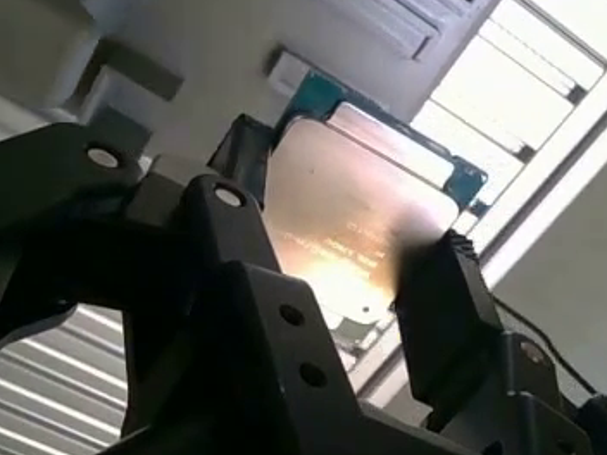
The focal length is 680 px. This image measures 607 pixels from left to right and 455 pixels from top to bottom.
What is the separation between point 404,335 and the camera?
0.481 ft

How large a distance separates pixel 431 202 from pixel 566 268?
1.275m

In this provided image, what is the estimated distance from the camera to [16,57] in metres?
0.194

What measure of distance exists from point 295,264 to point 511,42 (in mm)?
236

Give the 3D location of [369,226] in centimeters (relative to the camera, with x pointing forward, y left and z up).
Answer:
(14.5, -1.4, 0.0)

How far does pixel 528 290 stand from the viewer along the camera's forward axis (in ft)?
4.396

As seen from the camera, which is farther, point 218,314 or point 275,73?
point 275,73

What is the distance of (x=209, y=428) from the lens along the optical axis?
3.04 inches

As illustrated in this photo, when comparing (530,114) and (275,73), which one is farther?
(530,114)

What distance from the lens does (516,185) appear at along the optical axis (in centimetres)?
37.2

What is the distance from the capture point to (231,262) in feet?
0.302

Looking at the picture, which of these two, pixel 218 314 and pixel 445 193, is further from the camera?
pixel 445 193

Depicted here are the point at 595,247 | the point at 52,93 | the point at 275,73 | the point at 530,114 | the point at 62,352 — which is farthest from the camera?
the point at 595,247

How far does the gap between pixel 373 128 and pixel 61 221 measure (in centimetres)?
6.5

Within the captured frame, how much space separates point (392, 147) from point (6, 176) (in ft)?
0.241

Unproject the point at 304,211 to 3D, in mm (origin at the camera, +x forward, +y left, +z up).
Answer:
(143, 0, 3)

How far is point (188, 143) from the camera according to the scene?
1.161 ft

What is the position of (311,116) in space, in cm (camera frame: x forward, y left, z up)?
(13.3, -0.2, 2.2)

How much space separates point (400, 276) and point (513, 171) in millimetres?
239

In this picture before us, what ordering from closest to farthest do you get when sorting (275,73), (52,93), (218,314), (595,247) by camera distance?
1. (218,314)
2. (52,93)
3. (275,73)
4. (595,247)

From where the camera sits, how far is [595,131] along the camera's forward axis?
357 mm

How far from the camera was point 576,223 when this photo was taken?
126.7 cm

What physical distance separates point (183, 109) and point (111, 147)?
0.790ft
